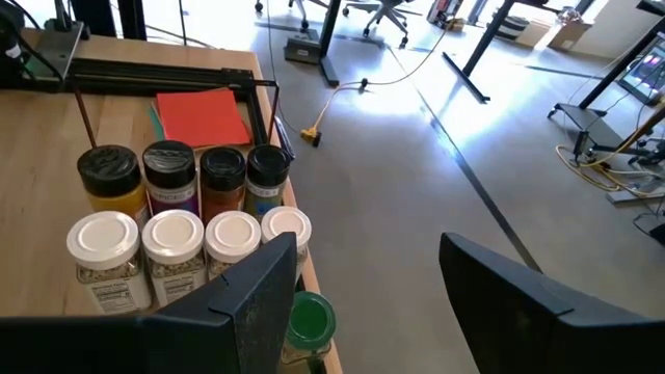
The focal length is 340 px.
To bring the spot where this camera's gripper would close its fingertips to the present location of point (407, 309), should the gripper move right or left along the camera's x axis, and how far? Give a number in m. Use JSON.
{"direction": "right", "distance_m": 0.263}

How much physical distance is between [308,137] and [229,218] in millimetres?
1613

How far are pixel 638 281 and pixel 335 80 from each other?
213.3 cm

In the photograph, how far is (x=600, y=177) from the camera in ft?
8.04

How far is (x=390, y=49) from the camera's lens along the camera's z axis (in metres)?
2.99

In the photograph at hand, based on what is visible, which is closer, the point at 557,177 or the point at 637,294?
the point at 637,294

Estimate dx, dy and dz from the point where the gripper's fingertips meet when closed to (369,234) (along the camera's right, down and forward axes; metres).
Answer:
(0.129, 0.189, 1.433)

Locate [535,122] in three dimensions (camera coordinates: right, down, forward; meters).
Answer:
(1.633, -0.553, 2.786)

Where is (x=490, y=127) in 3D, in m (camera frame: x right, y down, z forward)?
(1.142, -0.462, 2.529)

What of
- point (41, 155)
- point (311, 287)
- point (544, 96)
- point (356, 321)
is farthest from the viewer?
point (544, 96)

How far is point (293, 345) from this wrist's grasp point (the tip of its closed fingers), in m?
0.16

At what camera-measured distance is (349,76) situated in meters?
2.48

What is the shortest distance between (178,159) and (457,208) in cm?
170.7

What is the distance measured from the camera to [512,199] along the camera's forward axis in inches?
78.82

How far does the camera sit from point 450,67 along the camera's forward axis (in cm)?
308.4

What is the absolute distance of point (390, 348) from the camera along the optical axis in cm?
121.3

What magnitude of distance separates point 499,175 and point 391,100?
88.2cm

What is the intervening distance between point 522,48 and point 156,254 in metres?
4.74

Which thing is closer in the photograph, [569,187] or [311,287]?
[311,287]

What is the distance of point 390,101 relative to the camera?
7.817 feet

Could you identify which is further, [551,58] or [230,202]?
[551,58]

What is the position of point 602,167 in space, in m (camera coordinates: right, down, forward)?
(1.980, -0.158, 2.517)

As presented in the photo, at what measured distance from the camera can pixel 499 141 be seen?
2.42 metres

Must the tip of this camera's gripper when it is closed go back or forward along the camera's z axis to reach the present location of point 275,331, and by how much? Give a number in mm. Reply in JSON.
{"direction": "back", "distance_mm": 25}

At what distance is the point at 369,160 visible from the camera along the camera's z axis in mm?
1892

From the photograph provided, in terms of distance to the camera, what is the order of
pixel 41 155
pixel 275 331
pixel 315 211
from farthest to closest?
pixel 315 211 > pixel 41 155 > pixel 275 331

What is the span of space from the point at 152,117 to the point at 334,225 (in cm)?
105.4
